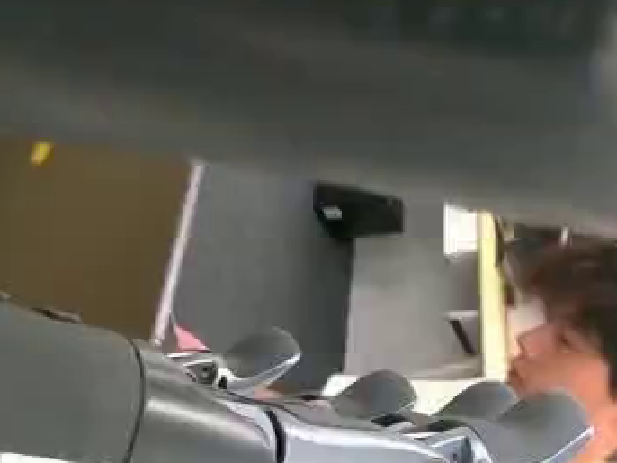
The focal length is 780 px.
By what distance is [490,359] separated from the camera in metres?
3.043

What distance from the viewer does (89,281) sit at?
1.195ft

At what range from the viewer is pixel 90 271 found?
1.208ft

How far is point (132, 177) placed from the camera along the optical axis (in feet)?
1.280

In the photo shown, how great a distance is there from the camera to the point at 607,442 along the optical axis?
0.879 metres

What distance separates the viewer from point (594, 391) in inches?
34.54
